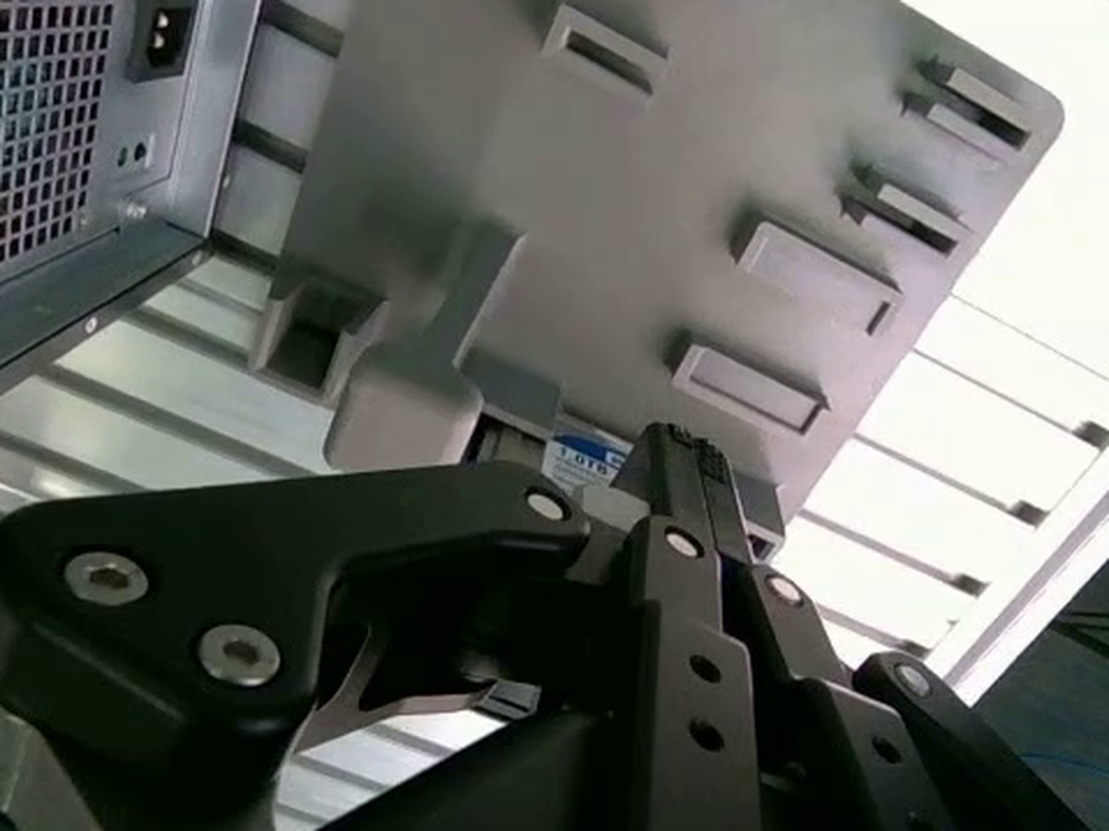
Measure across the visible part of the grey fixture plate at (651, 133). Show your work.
True size ≈ 21.5 cm
Edge pixels: (347, 35), (942, 299)
Size in pixels = √((942 - 347)² + (299 - 35)²) = 651 px
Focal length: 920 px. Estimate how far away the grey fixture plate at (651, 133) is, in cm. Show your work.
Distance from the camera = focal length × true size / size in pixels = 920 × 21.5 / 651 = 30.4 cm
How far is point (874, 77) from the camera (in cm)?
28.4
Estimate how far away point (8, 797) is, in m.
0.079
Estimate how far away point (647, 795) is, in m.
0.074
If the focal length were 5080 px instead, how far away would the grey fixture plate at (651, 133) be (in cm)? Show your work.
Distance from the camera = focal length × true size / size in pixels = 5080 × 21.5 / 651 = 167.8 cm
